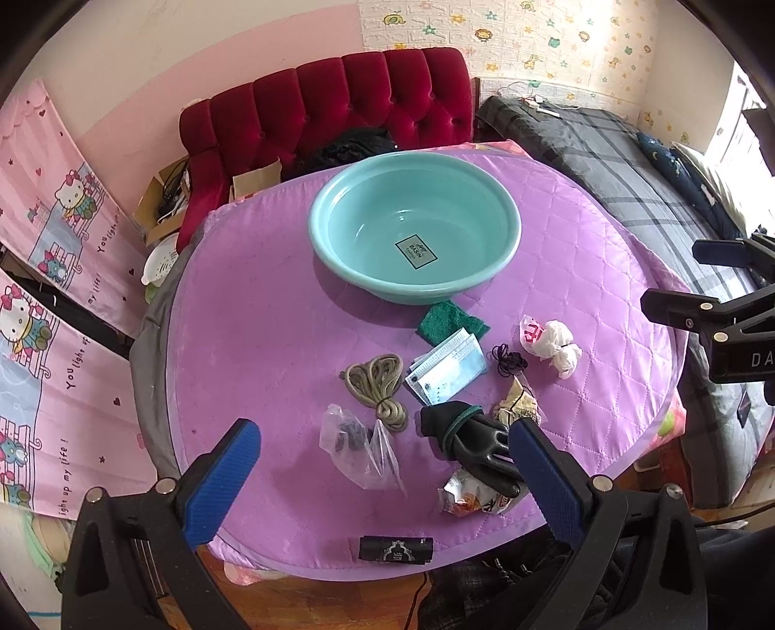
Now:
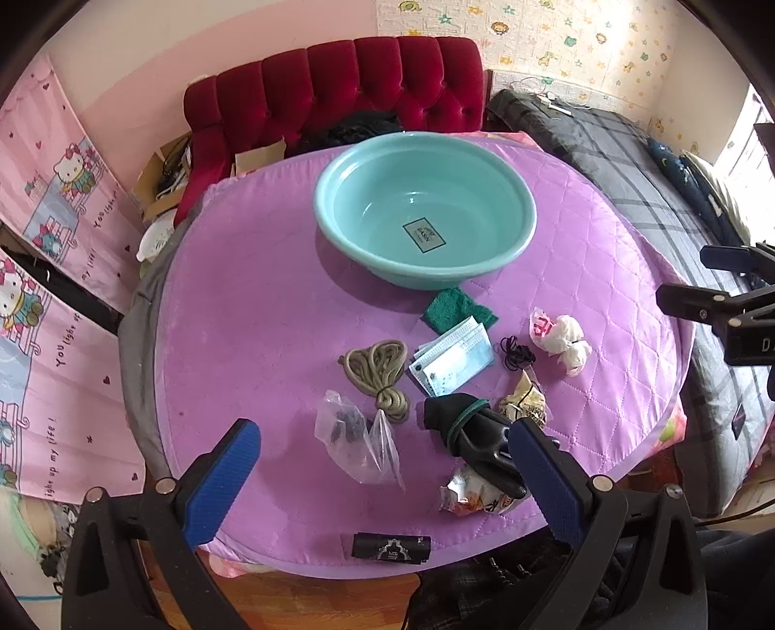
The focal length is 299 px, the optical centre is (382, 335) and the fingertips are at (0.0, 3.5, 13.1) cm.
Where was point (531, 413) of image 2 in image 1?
[523, 416]
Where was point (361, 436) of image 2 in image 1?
[363, 445]
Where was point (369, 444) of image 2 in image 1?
[370, 452]
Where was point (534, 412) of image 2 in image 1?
[526, 415]
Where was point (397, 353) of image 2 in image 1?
[394, 366]
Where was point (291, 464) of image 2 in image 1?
[300, 476]
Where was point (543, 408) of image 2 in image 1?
[536, 411]
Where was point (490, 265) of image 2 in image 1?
[479, 277]
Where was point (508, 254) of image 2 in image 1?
[496, 265]
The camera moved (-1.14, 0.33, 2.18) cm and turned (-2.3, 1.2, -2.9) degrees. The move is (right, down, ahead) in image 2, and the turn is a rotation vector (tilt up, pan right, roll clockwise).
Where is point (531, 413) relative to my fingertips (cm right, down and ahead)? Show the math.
Same point in image 1: (523, 416)
Lens distortion: too large to triangulate
Depth ≈ 26.8 cm
Right of the camera ≈ 15.1 cm
Down from the camera ≈ 7.9 cm
From the fingertips = (right, down, depth) − fingertips = (15.1, 7.9, 26.8) − (0.0, 3.5, 13.1) = (15.1, 4.4, 13.7) cm
Between the fingers? no
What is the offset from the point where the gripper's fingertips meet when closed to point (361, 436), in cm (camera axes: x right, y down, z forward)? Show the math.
Same point in image 1: (363, 445)
Lens distortion: small
With the camera's turn undone = (363, 445) rotated by (2.3, -1.2, 2.9) degrees = (352, 431)
Parallax in x = 352 − 361 = -9 px, too small to triangulate
Depth ≈ 25.4 cm
Right of the camera ≈ -1.8 cm
Down from the camera ≈ 8.9 cm
From the fingertips = (right, down, depth) − fingertips = (-1.8, 8.9, 25.4) − (0.0, 3.5, 13.1) = (-1.8, 5.4, 12.3) cm
Between the fingers? no
